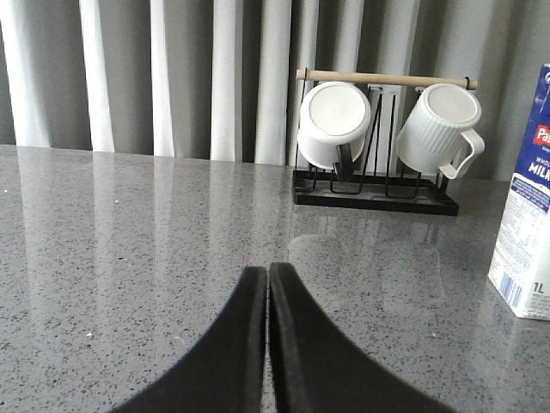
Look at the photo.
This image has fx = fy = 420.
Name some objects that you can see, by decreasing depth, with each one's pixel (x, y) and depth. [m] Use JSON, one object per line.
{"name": "white curtain", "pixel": [214, 79], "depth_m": 0.745}
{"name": "black dish rack", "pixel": [369, 188], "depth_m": 0.647}
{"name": "white mug", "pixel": [443, 114], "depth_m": 0.514}
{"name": "white mug", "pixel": [333, 114], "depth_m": 0.514}
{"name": "blue and white carton", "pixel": [520, 267], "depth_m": 0.356}

